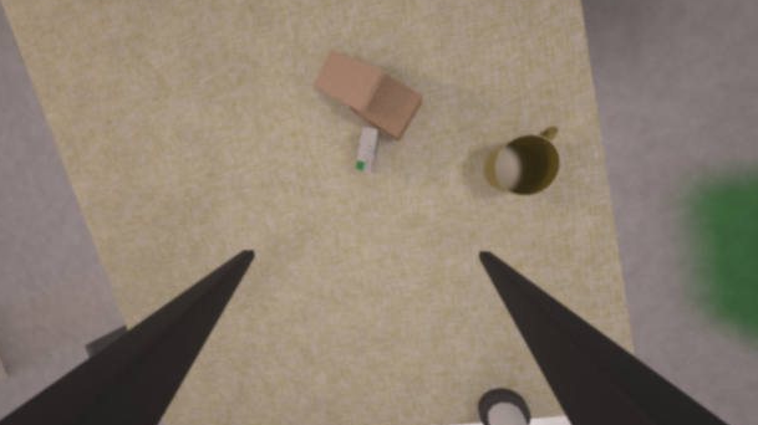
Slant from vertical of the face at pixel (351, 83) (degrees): 61
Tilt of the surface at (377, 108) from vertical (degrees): 90
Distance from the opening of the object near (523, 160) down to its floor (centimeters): 7.8
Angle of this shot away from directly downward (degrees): 10
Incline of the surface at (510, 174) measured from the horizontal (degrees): 0
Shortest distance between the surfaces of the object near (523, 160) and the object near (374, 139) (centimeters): 17.8
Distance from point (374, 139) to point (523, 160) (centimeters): 24.6
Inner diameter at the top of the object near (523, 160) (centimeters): 8.1
